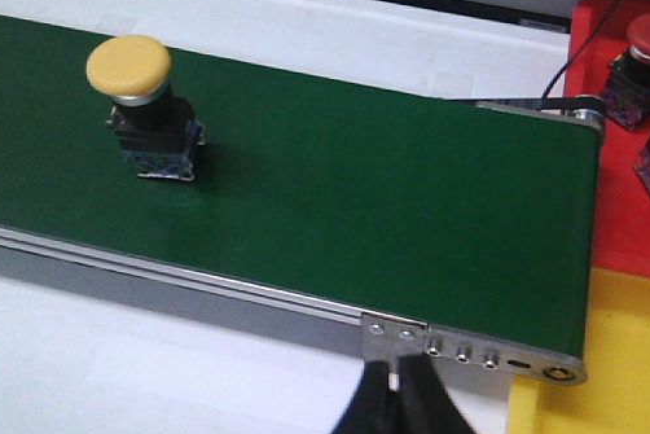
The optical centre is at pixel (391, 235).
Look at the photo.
Query: Taking the point where the gripper's fingers meet when closed as the origin, give the x, y, z location of the yellow button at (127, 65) in centimeters along the camera axes, x forward, y left, z up.
Result: (18.3, 12.6, 11.1)
